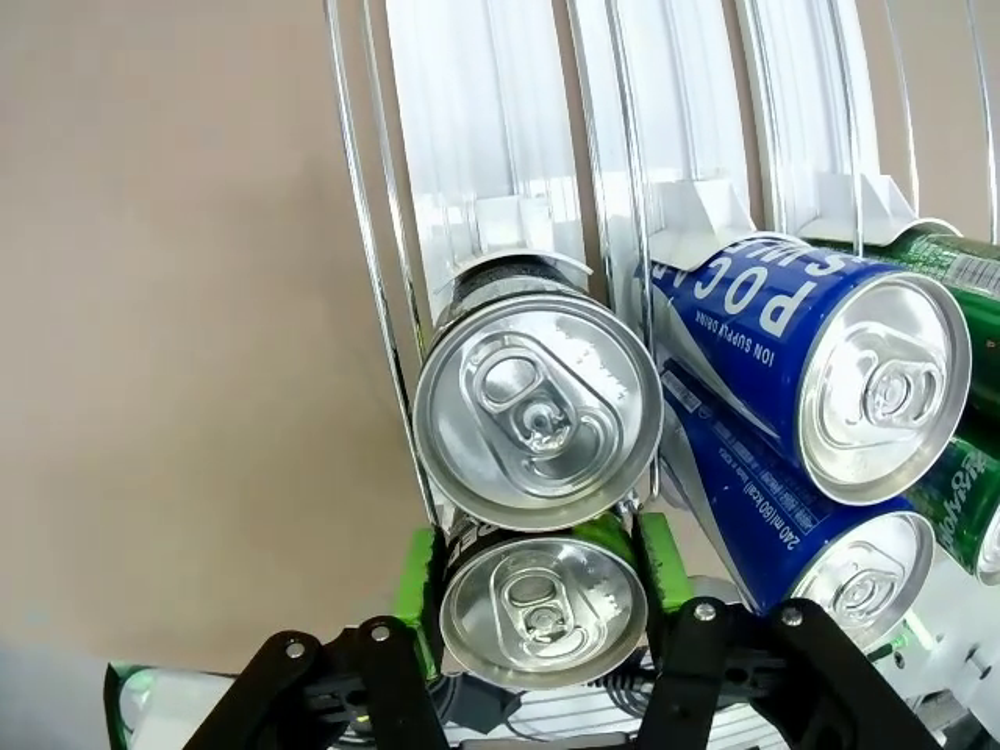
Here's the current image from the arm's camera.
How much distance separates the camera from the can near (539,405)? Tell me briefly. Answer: The can near (539,405) sits 113 millimetres from the camera.
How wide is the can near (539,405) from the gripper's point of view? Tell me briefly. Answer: For the can near (539,405), the width is 51 millimetres.
